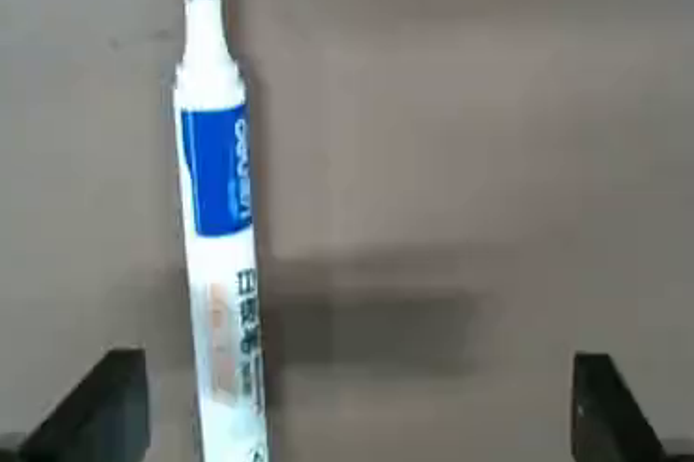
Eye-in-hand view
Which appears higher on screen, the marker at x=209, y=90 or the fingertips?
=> The marker at x=209, y=90
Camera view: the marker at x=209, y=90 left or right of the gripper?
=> Left!
